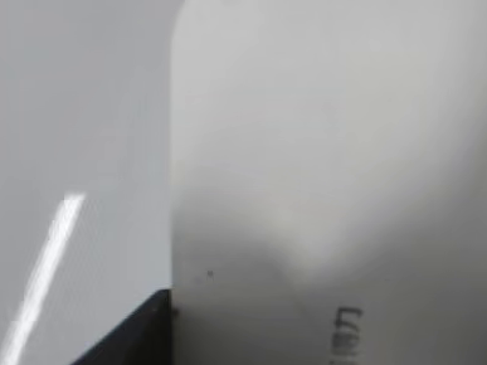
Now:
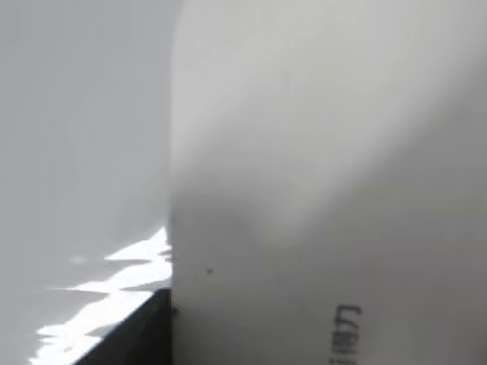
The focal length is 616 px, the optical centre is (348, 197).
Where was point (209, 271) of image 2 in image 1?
moved
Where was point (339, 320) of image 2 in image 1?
moved
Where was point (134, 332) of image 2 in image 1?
on the gripper
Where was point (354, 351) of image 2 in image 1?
moved
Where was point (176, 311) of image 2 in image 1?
on the gripper
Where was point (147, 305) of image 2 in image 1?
on the gripper
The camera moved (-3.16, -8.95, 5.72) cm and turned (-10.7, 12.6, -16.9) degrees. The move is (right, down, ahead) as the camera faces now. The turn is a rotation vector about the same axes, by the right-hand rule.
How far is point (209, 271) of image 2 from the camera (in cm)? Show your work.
In image 1: it moved, so can't triangulate
Depth ≈ 10.1 cm
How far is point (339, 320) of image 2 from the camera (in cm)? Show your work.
In image 1: it moved, so can't triangulate
Depth ≈ 10.1 cm
